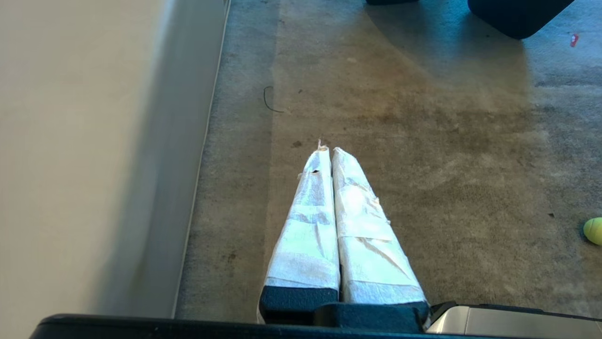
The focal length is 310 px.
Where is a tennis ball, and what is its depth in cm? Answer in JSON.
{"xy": [592, 227], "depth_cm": 72.4}
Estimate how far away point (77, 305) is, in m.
0.261
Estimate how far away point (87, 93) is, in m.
0.338
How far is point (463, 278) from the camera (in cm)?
70.3
